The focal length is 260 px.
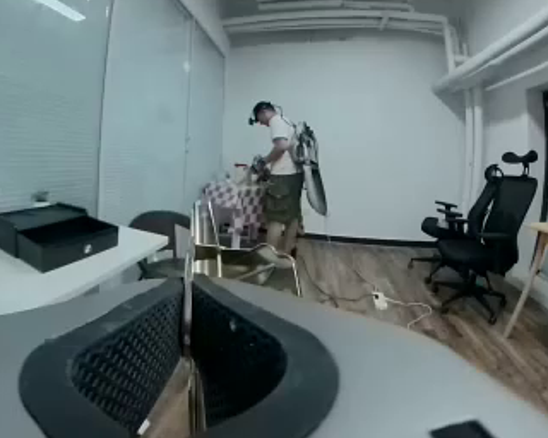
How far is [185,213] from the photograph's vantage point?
2370mm

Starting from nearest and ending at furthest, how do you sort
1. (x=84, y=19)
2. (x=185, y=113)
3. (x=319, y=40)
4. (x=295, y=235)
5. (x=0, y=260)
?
(x=0, y=260) < (x=84, y=19) < (x=185, y=113) < (x=295, y=235) < (x=319, y=40)

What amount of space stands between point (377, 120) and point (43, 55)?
3.446 m

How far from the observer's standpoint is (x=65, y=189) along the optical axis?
2.917 feet

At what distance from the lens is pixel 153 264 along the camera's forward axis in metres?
1.411

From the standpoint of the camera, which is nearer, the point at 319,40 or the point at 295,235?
the point at 295,235

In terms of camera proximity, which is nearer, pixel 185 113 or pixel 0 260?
pixel 0 260

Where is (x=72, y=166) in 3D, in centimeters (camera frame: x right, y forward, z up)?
(-88.5, 90.4, 19.6)

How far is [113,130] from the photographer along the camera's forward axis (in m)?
1.137

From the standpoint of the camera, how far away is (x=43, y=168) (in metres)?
0.741

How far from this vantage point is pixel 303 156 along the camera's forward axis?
7.685 feet

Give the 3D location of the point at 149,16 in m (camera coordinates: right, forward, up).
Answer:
(-0.747, 1.221, 1.336)

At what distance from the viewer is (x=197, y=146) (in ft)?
8.024

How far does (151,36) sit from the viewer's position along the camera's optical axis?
1304 millimetres

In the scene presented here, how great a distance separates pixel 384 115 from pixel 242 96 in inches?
72.69

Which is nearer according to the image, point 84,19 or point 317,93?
point 84,19

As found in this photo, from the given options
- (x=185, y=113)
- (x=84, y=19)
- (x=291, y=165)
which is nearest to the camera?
(x=84, y=19)

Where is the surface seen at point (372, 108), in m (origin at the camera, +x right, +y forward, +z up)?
(1.299, 3.152, 1.299)

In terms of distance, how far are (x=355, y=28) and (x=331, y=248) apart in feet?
9.307

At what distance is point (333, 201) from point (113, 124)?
2769 mm

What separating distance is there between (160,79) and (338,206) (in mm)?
2585

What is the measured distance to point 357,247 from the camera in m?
3.413

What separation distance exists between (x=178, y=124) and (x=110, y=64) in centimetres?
96.0
